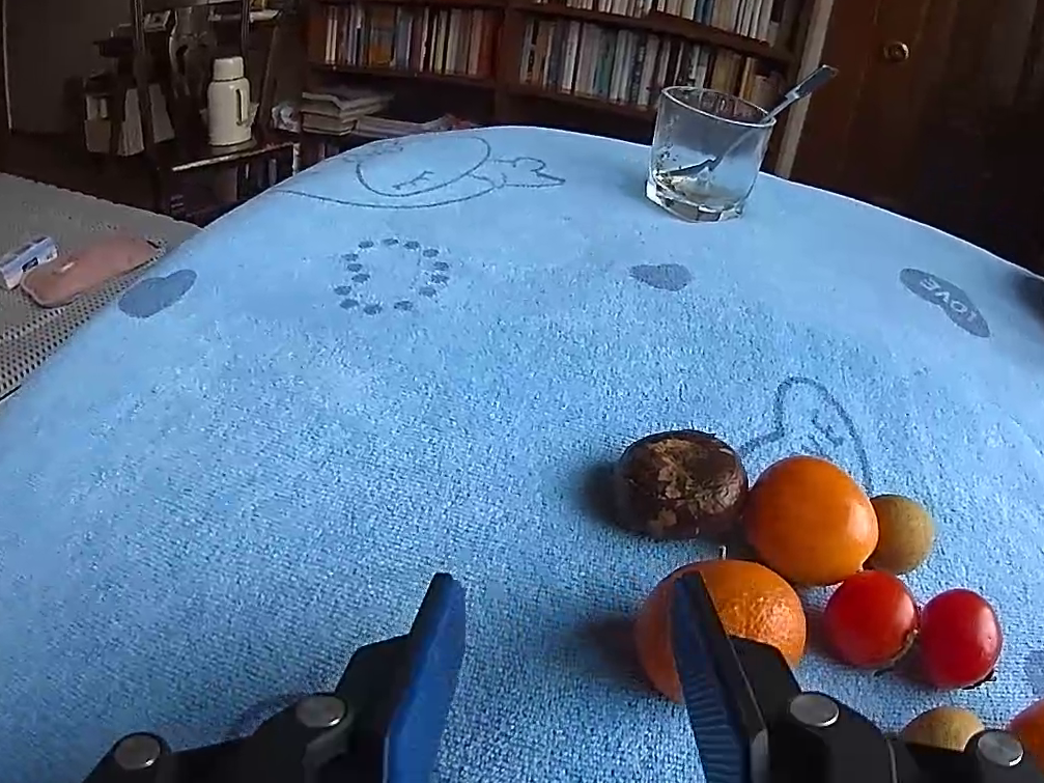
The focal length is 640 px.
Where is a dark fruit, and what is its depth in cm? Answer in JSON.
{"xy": [679, 483], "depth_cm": 17.5}
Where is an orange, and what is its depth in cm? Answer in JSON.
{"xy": [812, 526], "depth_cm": 16.6}
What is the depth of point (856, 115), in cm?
153.3
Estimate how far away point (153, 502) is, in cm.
15.7
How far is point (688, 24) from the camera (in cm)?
142.6
